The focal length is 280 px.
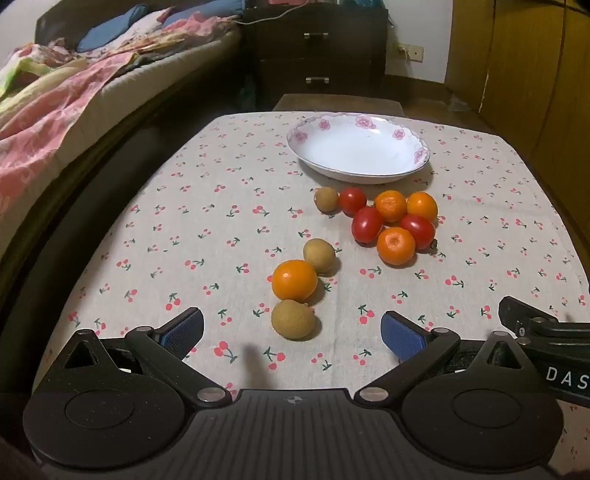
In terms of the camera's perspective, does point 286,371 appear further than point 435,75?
No

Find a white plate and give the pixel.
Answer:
[397,171]

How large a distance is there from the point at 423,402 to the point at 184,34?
2.525ft

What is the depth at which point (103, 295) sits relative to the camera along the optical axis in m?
0.22

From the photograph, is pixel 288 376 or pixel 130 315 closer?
pixel 288 376

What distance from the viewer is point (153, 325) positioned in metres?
0.21

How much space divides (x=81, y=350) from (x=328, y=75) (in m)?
1.19

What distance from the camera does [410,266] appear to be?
240 millimetres

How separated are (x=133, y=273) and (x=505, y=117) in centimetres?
122.9

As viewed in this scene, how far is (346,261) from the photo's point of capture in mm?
247

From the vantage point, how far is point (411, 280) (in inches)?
9.05

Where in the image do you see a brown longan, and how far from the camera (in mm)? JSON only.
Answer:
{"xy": [325, 198], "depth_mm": 279}

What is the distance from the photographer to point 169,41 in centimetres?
43.8

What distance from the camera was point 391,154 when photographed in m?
0.35

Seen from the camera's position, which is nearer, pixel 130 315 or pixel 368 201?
pixel 130 315

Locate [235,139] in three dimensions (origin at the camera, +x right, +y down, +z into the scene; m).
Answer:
(-0.096, -0.180, 0.421)

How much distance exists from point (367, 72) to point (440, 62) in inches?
25.45

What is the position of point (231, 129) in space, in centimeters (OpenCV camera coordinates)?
(-11.2, -21.4, 45.3)

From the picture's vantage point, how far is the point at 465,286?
21.9 cm
